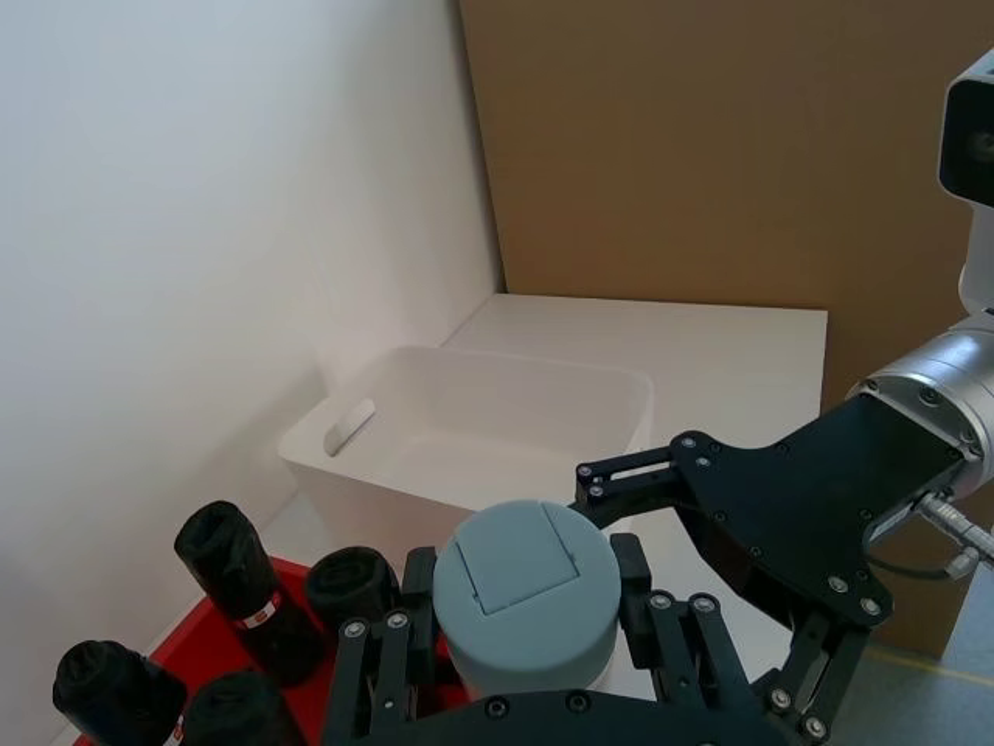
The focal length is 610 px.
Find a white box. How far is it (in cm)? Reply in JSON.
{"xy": [471, 431], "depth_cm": 66.9}
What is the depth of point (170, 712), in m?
0.342
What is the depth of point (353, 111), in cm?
67.9
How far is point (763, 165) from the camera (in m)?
0.732
